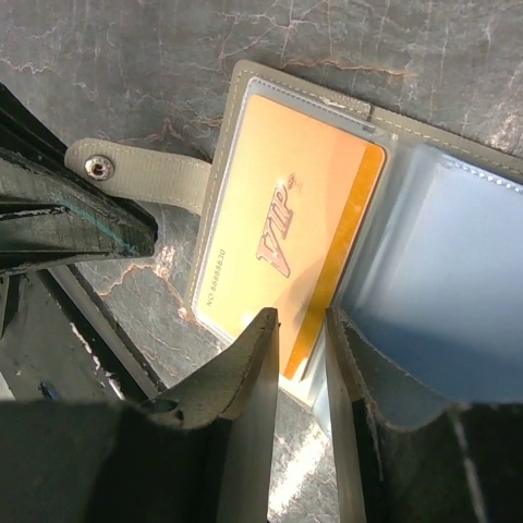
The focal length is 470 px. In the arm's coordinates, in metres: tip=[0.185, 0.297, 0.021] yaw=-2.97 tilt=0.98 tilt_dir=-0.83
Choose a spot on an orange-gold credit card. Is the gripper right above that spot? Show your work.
Orange-gold credit card: pixel (303, 168)
Going straight down, the gripper lands at: (313, 314)
Offset right in the image ≈ -0.003 m
Offset up in the image ≈ 0.046 m
Image right, in the arm's axes = (cos(yaw), sin(yaw)) = (cos(-2.97), sin(-2.97)) = (-0.985, -0.171)
Image up, in the arm's axes = (-sin(yaw), cos(yaw)) = (0.171, -0.985)
Move = offset right × image right + offset up × image up = -0.003 × (-0.985, -0.171) + 0.046 × (0.171, -0.985) = (0.011, -0.045) m
New position = tip + move = (0.185, 0.297) + (0.011, -0.045) = (0.196, 0.252) m
Length of the move = √(0.011² + (-0.045)²) = 0.046 m
Lined up (within 0.02 m)? 0.046 ≥ 0.02, so no
